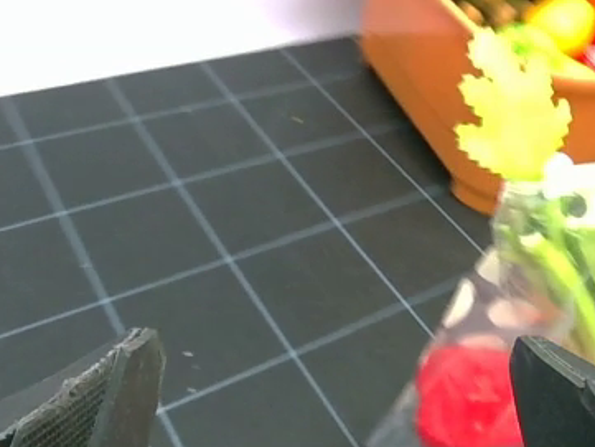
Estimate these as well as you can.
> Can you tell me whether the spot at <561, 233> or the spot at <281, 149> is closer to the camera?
The spot at <561, 233>.
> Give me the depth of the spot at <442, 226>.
It's roughly 600 mm from the lens.
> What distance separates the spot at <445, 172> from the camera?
Depth: 664 mm.
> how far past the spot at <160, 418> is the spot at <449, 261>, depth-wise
135 mm more distance.
